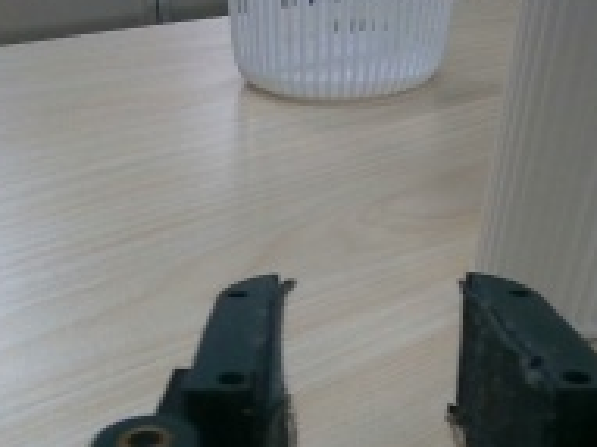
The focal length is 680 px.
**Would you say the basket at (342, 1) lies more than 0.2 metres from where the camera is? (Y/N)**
Y.

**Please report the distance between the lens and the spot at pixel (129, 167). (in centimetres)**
31.3

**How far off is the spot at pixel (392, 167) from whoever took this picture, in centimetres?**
31.8

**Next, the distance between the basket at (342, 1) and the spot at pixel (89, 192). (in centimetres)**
16.3

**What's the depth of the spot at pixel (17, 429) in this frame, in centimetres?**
17.2

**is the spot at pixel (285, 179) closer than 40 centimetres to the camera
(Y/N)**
Y.

